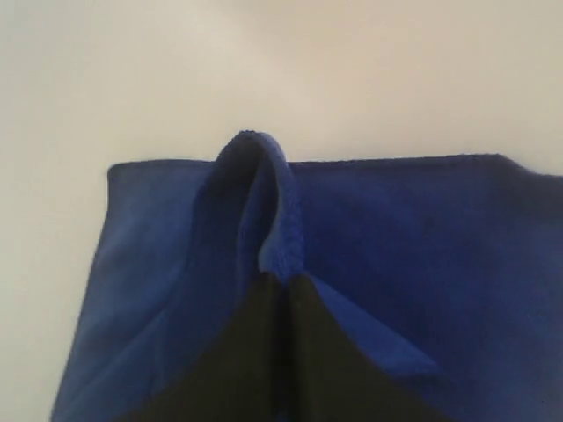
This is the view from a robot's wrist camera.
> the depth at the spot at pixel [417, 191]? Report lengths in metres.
0.198 m
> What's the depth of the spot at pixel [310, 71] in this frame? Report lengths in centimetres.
24.8 cm
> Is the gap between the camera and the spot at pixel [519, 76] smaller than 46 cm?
yep
